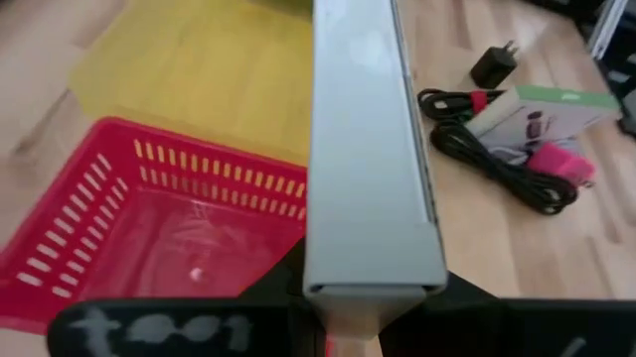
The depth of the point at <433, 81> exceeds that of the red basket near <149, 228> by 168 mm.
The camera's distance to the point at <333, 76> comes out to 65 mm.
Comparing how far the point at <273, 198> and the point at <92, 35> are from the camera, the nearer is the point at <273, 198>.
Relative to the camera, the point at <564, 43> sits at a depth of 529 mm.
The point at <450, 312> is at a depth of 50 mm.
